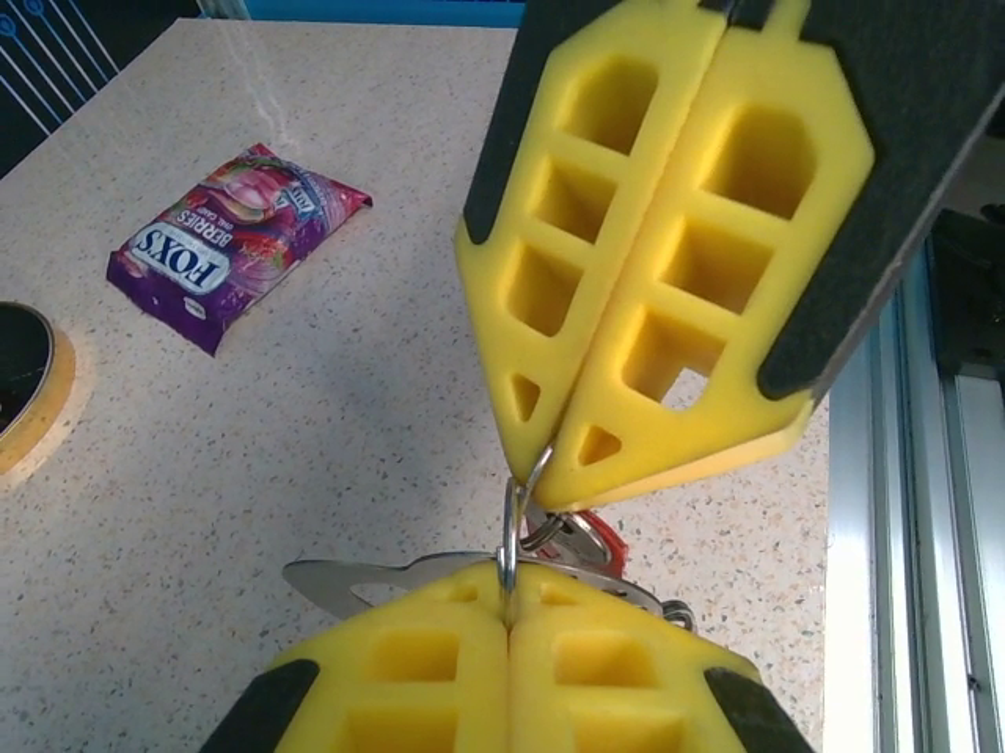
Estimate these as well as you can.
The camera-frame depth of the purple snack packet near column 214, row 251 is 42.3cm.
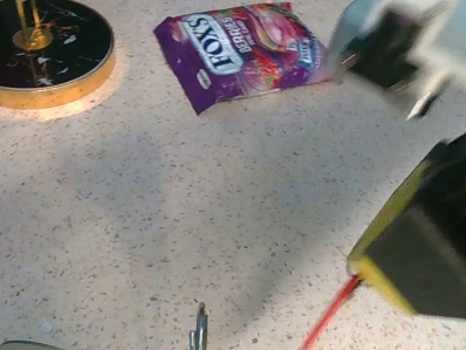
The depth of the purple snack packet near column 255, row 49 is 44.3cm.
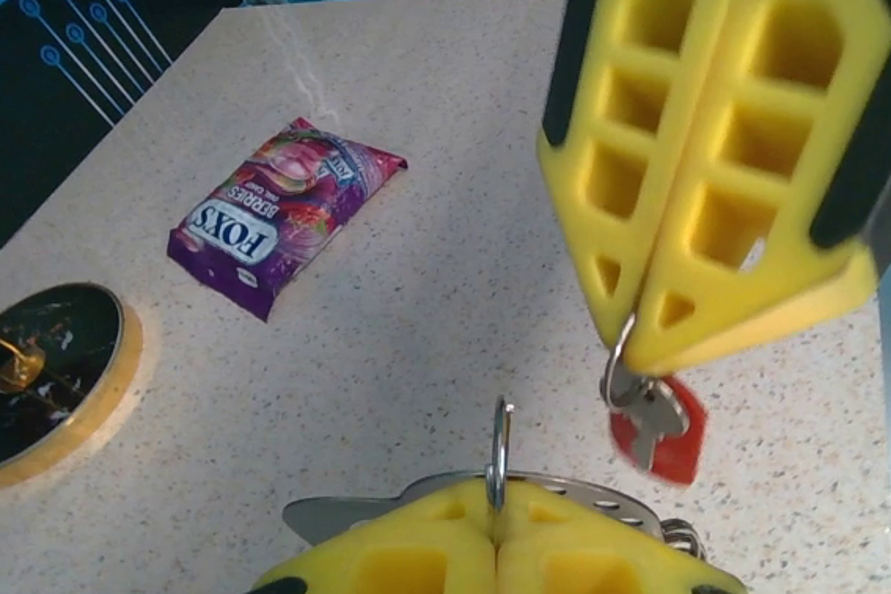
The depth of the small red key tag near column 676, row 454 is 11.9cm.
